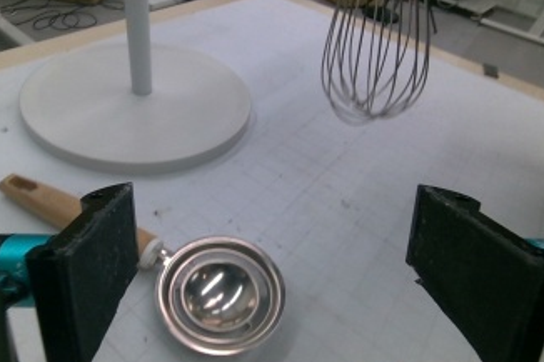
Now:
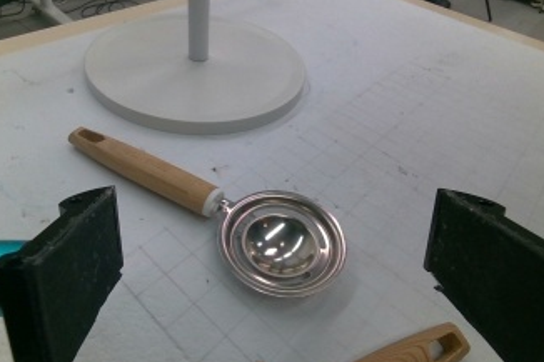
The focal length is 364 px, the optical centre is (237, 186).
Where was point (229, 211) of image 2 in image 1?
[168, 261]
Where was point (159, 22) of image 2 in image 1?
[102, 52]
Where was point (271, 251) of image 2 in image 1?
[210, 303]
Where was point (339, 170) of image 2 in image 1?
[283, 207]
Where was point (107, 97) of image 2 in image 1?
[43, 138]
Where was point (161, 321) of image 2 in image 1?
out of view
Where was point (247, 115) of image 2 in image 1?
[191, 153]
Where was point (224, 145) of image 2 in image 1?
[167, 186]
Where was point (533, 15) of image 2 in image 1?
[472, 28]
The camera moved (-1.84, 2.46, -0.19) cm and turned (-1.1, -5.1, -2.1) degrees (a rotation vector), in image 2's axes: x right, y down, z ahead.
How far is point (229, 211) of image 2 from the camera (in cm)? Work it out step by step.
In image 1: (168, 261)
Lens distortion: small
Corrected for the turn = (168, 261) rotated by (1.1, 5.1, 2.1) degrees = (199, 251)
Shift in y = 251 - 211 = 40 px
Pixels from centre = 251 - 186 = 65 px
Depth = (focal length * move down - pixels from centre * move ahead) / shift = (364 * 2.46 - 65 * (-0.19)) / 40 = (895.44 - (-12.35)) / 40 = 907.79 / 40 = 22.7 cm
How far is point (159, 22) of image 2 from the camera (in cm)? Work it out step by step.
In image 1: (102, 52)
Lens distortion: small
Corrected for the turn = (102, 52) rotated by (1.1, 5.1, 2.1) degrees = (142, 44)
Shift in y = 44 - 22 = 22 px
Pixels from centre = 44 - 186 = -142 px
Depth = (focal length * move down - pixels from centre * move ahead) / shift = (364 * 2.46 - (-142) * (-0.19)) / 22 = (895.44 - 26.98) / 22 = 868.46 / 22 = 39.5 cm
